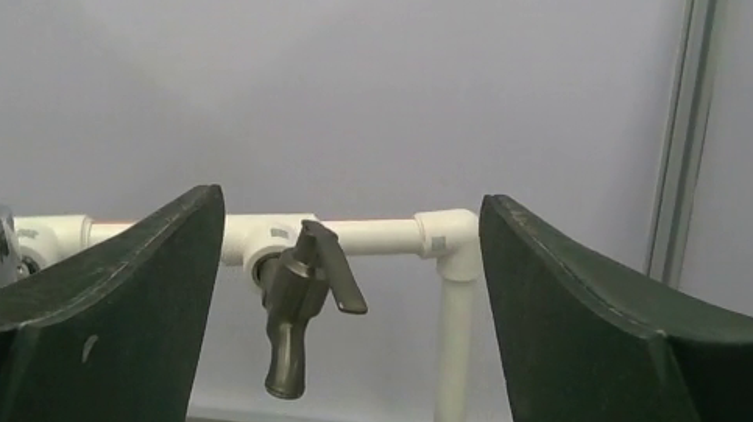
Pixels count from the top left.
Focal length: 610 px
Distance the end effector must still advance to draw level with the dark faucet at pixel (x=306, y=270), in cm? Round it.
6
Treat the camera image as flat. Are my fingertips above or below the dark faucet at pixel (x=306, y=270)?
above
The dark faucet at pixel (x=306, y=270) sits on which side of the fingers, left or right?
left
